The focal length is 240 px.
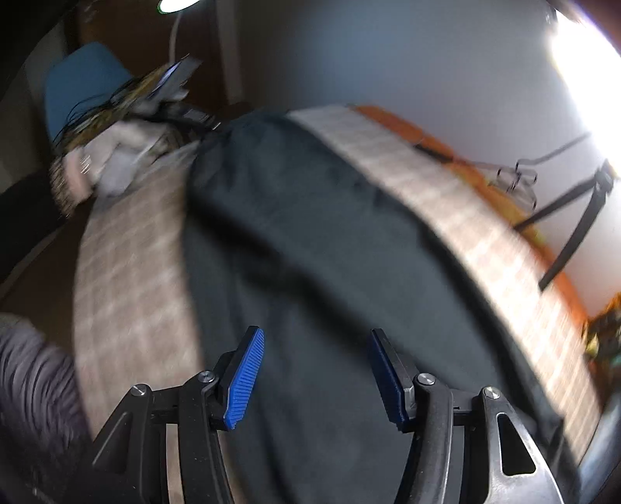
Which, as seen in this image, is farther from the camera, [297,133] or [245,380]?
[297,133]

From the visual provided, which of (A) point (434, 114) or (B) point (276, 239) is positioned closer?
(B) point (276, 239)

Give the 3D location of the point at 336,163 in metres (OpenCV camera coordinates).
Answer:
(0.031, -0.132, 0.280)

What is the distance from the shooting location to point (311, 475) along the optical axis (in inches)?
4.52

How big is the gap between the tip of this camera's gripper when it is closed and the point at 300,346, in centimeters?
4.3

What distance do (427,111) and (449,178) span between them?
17.5cm

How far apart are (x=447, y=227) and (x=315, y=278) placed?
0.17m

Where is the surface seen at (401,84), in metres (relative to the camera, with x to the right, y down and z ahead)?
(0.179, -0.371, 0.356)

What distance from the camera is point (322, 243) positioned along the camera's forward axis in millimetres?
213

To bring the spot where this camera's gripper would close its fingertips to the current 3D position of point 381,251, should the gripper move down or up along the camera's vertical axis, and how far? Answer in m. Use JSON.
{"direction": "up", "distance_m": 0.052}

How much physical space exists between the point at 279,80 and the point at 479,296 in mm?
1024

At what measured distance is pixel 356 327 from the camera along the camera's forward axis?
174 millimetres

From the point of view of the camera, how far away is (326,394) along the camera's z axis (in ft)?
0.49

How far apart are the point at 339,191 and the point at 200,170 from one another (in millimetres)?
183

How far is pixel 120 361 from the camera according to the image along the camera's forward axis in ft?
0.52

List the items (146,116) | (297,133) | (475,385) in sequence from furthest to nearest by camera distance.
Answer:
(297,133) > (146,116) > (475,385)

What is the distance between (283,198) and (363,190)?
3.47 inches

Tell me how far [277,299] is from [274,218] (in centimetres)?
8.4

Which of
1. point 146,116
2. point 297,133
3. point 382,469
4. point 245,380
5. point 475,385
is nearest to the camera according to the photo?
point 245,380

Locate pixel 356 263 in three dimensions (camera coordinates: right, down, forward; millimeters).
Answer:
(38, -5, 203)

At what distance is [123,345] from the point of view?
0.17m

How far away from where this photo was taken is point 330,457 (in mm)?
125

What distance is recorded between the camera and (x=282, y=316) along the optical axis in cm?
17.8

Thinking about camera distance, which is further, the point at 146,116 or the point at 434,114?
the point at 434,114

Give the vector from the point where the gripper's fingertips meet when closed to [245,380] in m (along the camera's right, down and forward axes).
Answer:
(-0.026, 0.006, -0.046)

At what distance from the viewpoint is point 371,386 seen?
0.498 feet

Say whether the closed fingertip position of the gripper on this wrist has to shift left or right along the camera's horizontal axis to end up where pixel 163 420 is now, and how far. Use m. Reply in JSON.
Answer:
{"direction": "left", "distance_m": 0.050}
